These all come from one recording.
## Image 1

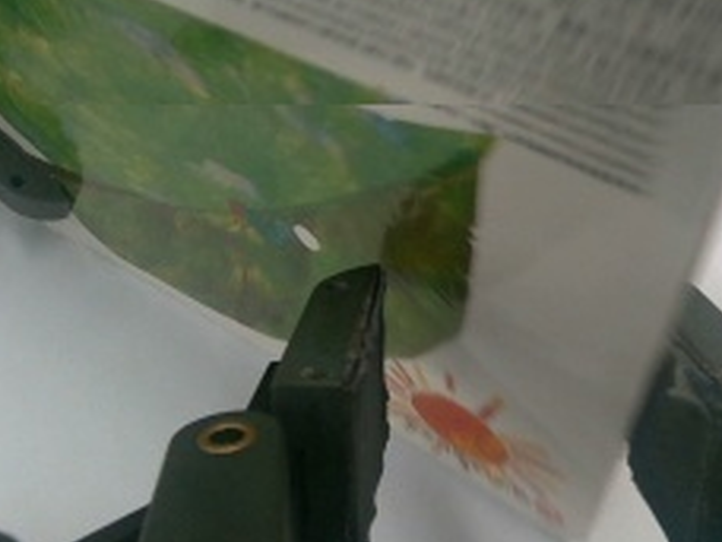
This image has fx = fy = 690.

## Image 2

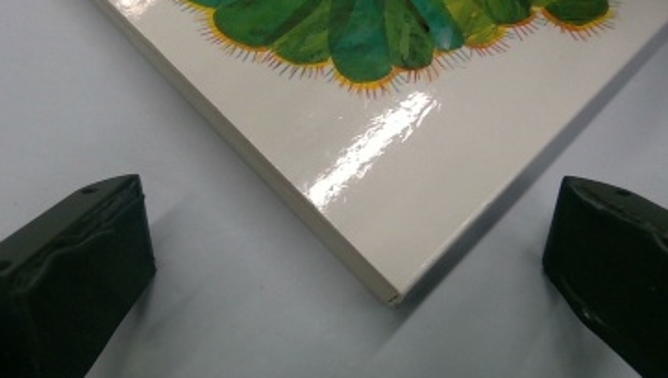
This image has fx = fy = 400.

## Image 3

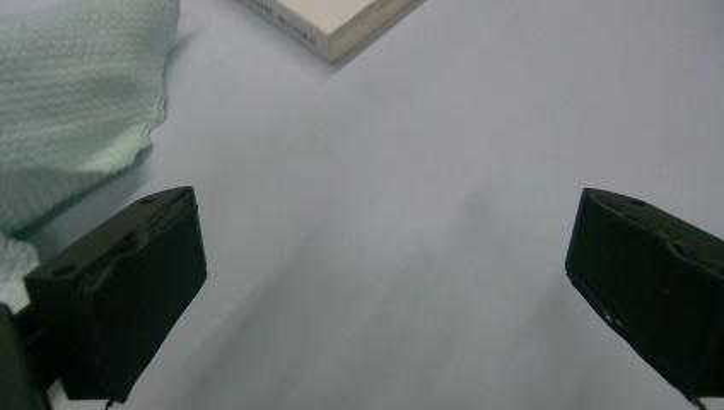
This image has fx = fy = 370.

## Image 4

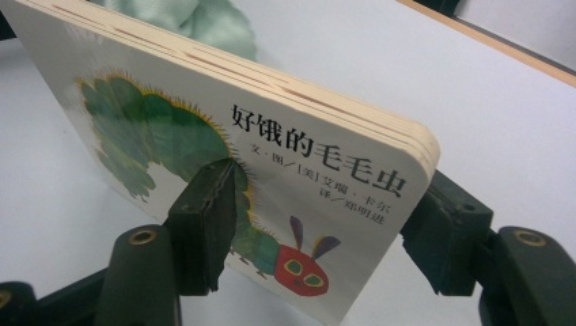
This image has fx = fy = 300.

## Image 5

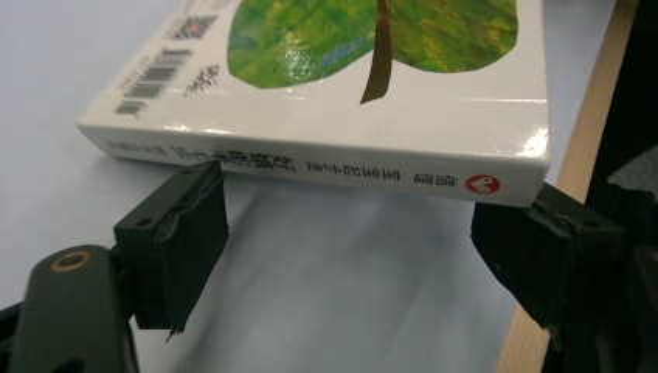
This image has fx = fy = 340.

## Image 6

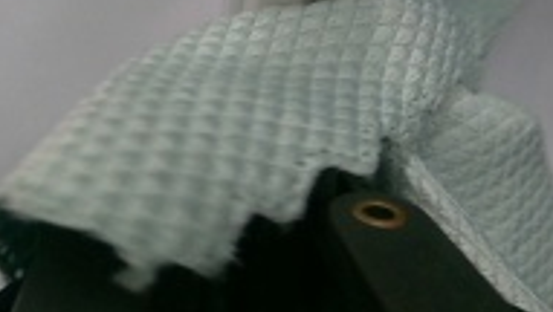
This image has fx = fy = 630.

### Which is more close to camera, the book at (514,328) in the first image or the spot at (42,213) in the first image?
book at (514,328) in the first image

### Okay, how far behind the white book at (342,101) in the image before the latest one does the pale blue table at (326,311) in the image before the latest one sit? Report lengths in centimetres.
2.4

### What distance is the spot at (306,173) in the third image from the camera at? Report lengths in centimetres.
14.2

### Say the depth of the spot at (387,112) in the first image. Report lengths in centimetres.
8.3

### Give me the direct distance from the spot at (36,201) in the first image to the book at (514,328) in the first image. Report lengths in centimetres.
15.2

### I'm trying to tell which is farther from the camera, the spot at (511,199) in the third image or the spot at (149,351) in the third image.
spot at (511,199) in the third image

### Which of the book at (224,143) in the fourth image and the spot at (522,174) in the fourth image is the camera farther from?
spot at (522,174) in the fourth image

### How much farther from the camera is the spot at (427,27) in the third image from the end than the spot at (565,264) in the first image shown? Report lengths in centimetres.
30.2

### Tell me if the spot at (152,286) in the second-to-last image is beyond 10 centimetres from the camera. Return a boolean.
False

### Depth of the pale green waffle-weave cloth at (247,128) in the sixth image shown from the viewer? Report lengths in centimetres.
8.9

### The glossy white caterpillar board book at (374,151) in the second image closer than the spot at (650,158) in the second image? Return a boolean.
True

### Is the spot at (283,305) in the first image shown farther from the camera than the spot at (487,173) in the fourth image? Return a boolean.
False

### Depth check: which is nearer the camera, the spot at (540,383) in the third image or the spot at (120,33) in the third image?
spot at (540,383) in the third image

